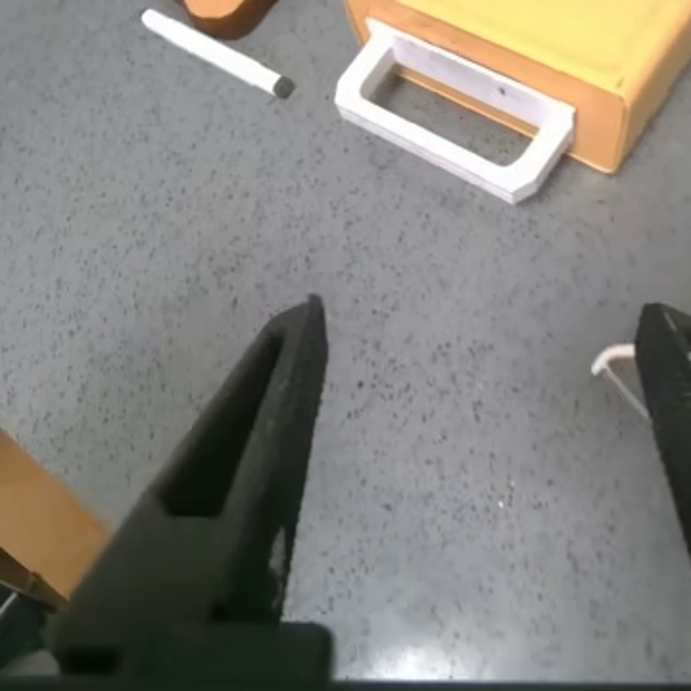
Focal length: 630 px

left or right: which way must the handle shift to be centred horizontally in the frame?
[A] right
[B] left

[B] left

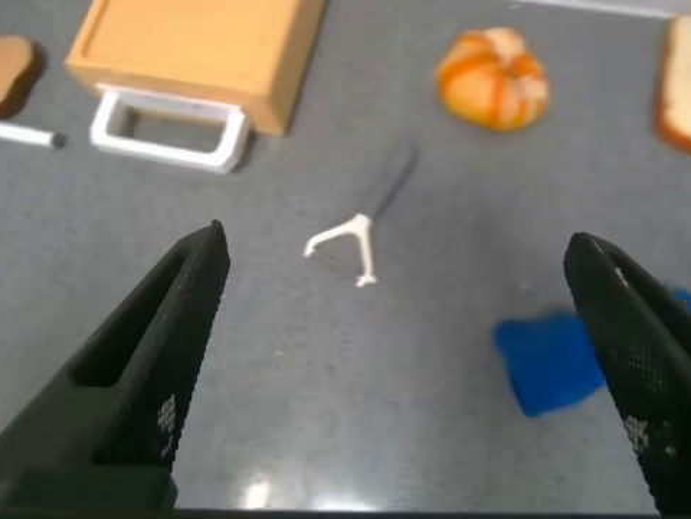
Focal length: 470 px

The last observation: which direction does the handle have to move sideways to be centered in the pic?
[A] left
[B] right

[B] right

